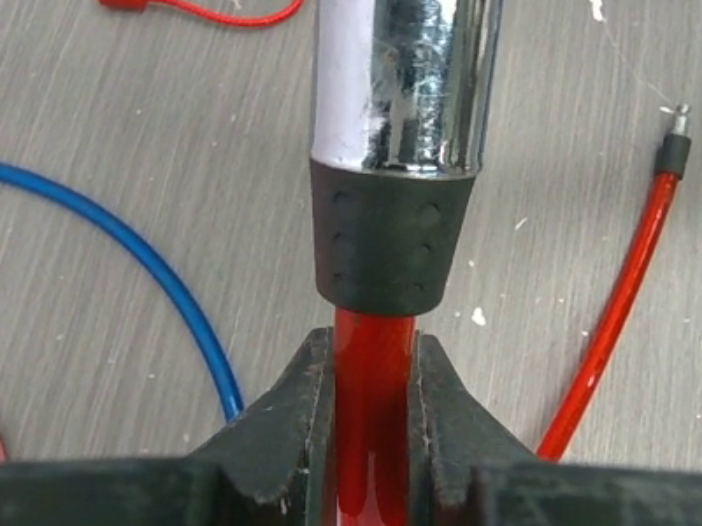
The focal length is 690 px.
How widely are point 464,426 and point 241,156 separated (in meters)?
0.377

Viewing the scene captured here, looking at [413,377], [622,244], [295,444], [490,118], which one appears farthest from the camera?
[490,118]

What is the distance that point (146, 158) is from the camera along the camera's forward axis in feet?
1.480

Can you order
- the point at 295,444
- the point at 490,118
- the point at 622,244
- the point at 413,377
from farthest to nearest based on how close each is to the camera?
1. the point at 490,118
2. the point at 622,244
3. the point at 413,377
4. the point at 295,444

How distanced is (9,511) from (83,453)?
1.332 ft

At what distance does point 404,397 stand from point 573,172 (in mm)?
351

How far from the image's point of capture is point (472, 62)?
0.086m

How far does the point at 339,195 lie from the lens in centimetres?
9.1

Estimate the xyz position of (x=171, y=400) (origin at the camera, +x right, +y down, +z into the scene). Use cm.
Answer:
(-10.5, 8.1, 40.7)

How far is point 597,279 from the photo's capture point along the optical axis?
409mm

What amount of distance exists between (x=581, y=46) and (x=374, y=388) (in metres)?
0.410

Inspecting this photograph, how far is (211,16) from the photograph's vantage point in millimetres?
470

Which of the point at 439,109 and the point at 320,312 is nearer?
the point at 439,109

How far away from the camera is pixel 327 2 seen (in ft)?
0.280

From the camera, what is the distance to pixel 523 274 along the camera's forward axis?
1.356 ft

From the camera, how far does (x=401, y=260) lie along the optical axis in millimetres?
94

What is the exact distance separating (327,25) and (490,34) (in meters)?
0.021

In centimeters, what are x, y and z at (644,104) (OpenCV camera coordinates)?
(19.1, -10.3, 43.8)

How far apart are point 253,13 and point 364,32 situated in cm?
42.5

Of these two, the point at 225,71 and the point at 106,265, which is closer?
the point at 106,265

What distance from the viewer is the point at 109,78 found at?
1.541 ft

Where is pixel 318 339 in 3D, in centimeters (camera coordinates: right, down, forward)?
(-0.6, 1.5, 13.5)

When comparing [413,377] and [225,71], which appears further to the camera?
[225,71]
